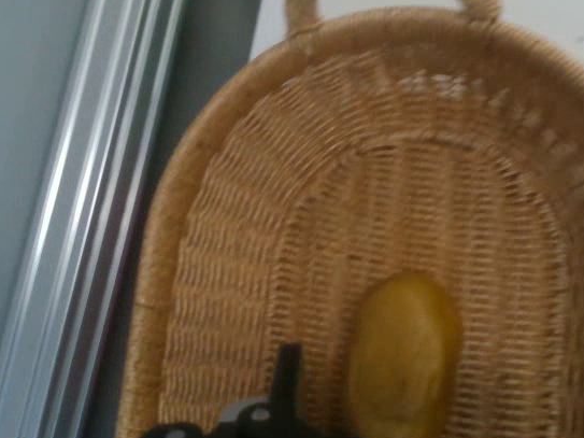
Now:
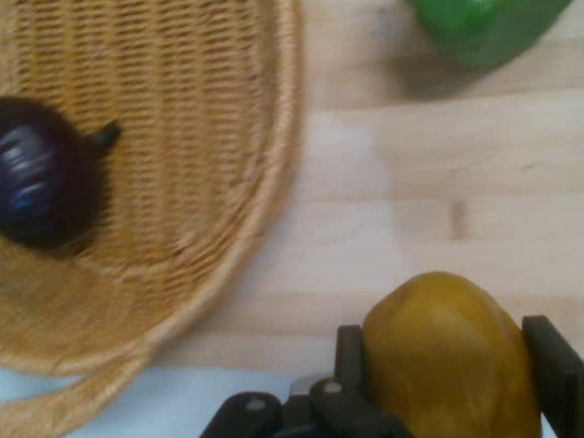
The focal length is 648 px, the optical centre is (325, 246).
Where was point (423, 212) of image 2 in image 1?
out of view
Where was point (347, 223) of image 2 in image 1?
out of view
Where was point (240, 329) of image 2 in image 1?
out of view
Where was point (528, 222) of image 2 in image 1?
out of view
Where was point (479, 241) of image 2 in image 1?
out of view
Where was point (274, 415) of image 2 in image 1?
on the gripper
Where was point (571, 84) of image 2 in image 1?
out of view
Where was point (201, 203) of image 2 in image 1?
out of view
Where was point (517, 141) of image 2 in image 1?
out of view
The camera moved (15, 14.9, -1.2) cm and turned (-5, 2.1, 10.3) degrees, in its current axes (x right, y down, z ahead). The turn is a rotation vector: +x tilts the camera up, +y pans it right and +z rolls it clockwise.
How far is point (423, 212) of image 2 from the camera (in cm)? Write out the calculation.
Same point in image 1: out of view, so can't triangulate
Estimated depth: about 33.0 cm
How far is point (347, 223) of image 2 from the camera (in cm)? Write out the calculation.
Same point in image 1: out of view, so can't triangulate
Estimated depth: about 34.2 cm
